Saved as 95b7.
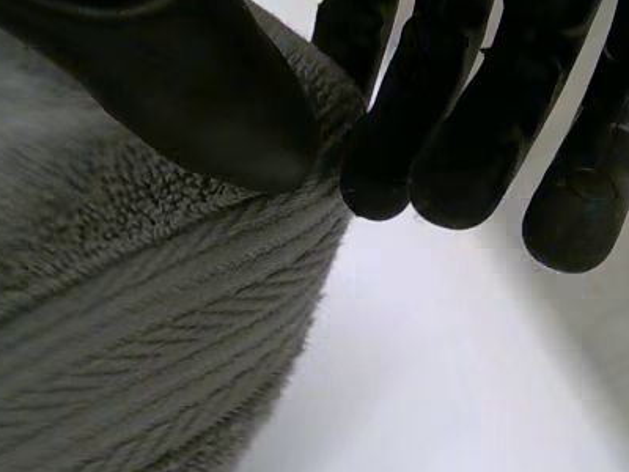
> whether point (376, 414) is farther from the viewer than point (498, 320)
No
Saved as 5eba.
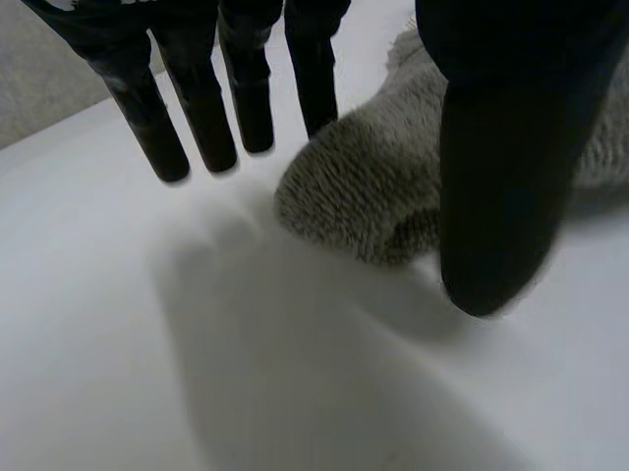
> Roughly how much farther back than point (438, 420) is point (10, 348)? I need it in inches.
~3.1 in
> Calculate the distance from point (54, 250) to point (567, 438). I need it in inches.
~13.6 in
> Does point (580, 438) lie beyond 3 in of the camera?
Yes
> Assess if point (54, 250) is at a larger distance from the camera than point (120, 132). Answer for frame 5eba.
No
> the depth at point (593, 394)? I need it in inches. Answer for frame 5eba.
~6.3 in
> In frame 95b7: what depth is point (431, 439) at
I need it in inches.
~16.5 in
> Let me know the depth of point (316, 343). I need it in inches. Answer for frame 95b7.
~15.9 in
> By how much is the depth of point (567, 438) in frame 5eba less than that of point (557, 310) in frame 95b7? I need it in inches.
17.6 in
